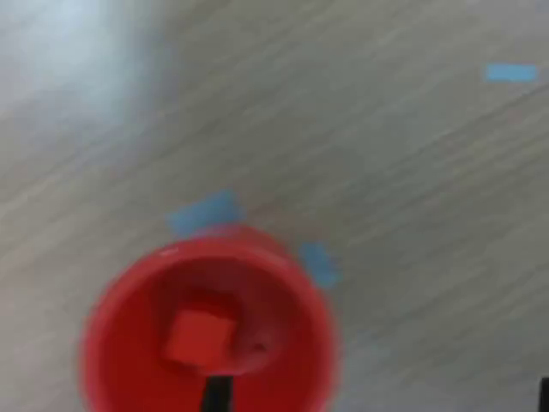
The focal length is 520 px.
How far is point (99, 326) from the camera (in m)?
0.190
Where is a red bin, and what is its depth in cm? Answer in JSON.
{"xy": [232, 272], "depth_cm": 26.2}
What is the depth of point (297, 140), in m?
0.255
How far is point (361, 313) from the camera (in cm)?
27.2
